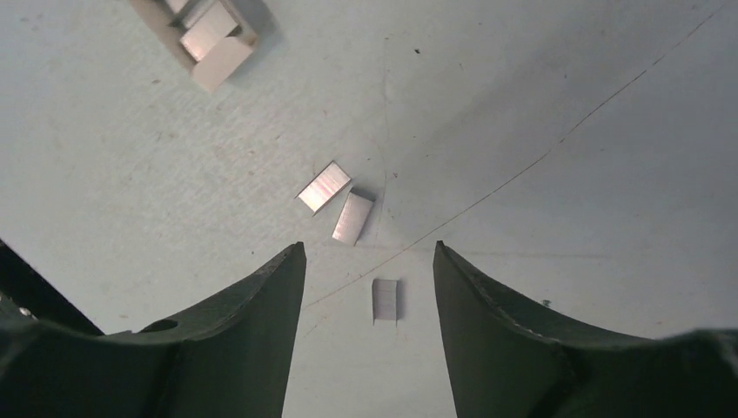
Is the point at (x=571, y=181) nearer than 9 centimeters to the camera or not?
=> no
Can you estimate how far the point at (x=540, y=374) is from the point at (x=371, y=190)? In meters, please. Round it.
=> about 0.13 meters
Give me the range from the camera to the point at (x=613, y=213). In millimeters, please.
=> about 165 millimeters
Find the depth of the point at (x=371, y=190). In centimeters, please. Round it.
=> about 18 centimeters
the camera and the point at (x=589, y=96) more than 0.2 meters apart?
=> no
